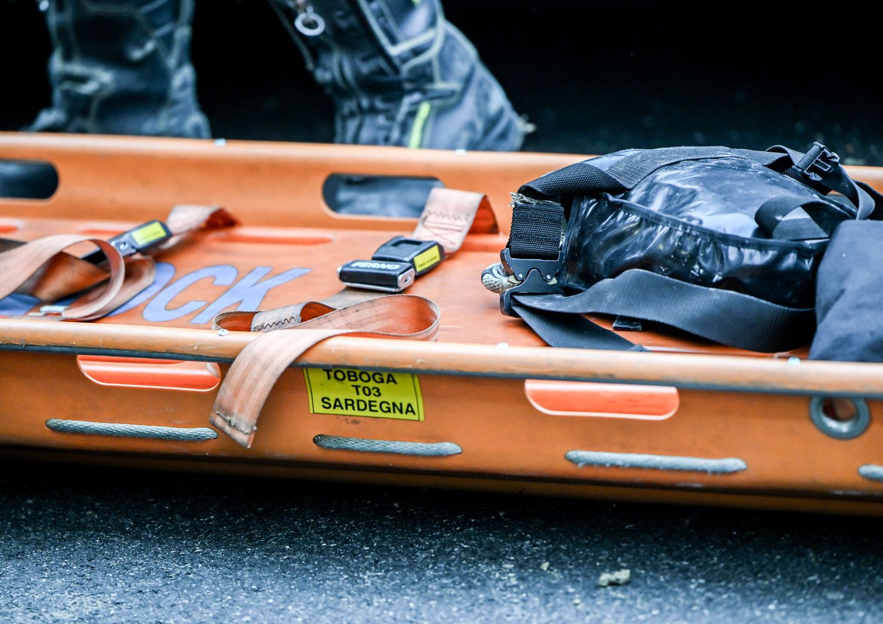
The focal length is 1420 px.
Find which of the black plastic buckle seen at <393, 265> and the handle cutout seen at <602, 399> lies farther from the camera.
black plastic buckle
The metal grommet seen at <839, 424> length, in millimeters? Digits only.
46
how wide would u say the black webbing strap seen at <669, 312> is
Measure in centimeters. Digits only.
4.0
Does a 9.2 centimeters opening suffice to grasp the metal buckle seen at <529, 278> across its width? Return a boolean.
true
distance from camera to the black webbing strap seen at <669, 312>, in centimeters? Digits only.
120.7
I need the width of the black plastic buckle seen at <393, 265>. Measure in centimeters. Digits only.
5.2
